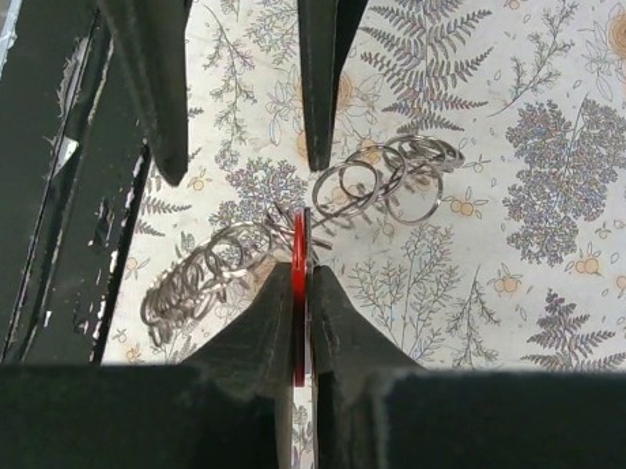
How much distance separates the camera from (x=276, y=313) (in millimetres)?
105

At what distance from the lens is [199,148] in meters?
0.385

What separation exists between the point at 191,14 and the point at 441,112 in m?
0.202

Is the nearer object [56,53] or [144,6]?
[144,6]

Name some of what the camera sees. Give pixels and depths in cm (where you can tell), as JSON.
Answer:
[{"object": "flat red key", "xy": [298, 288], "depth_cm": 12.4}, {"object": "keyring", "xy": [207, 273]}]

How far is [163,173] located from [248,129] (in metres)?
0.256

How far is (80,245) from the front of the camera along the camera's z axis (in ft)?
1.238

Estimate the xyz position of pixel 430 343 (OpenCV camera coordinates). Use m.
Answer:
(0.081, 0.075, 0.372)

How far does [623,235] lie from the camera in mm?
380

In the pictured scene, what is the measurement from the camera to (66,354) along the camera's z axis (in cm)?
36.9

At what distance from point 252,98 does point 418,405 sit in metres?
0.376

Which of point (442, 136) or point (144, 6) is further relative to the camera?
point (442, 136)

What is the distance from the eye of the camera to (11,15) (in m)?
0.392

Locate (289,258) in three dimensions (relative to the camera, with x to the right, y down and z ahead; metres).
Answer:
(-0.017, 0.017, 0.377)

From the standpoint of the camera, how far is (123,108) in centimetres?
38.8

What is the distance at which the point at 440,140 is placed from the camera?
15.21 inches

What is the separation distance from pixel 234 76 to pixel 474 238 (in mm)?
210
